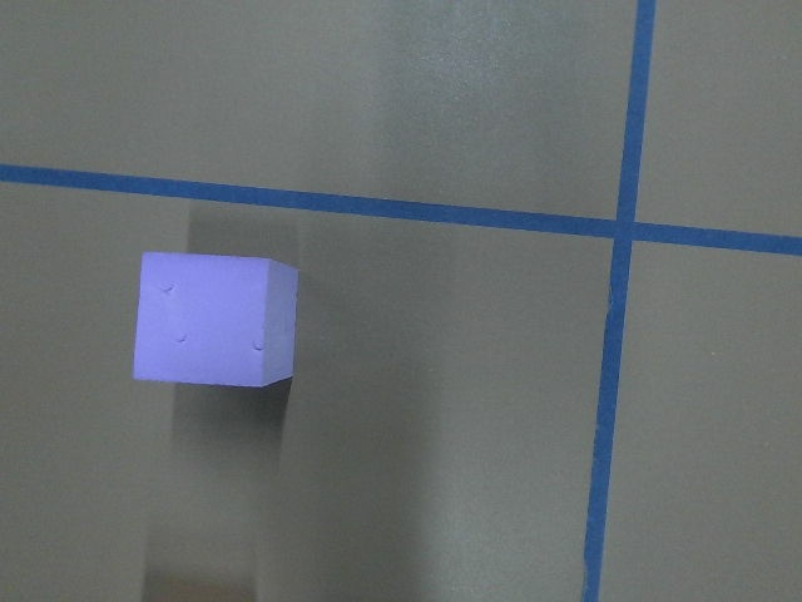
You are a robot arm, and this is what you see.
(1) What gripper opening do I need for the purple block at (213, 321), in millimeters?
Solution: It measures about 80 mm.
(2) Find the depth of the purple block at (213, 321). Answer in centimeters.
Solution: The depth is 27.0 cm.
